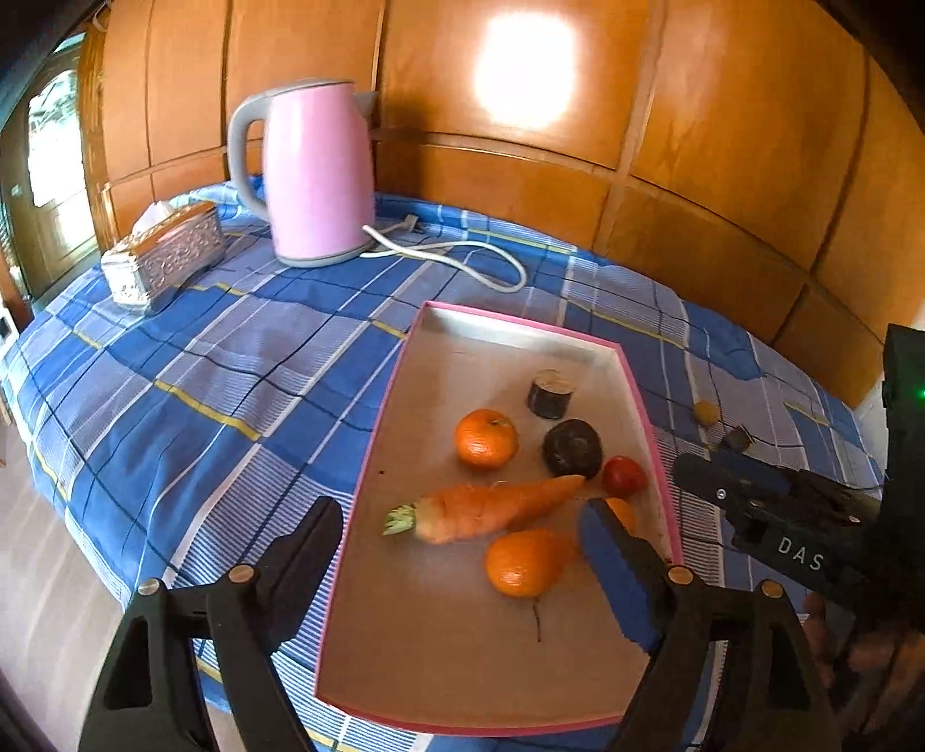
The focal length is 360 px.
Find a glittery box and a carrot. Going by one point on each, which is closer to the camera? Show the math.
Glittery box: pixel (188, 241), depth: about 33.5 cm
Carrot: pixel (457, 512), depth: about 17.3 cm
Comparison: 17.3 < 33.5
Closer to the camera: carrot
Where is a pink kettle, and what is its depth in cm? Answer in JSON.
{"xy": [319, 205], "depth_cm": 34.6}
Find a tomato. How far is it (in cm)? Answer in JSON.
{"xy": [624, 476], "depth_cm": 21.5}
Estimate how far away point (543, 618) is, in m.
0.164
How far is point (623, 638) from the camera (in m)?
0.156
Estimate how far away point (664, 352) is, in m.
0.370
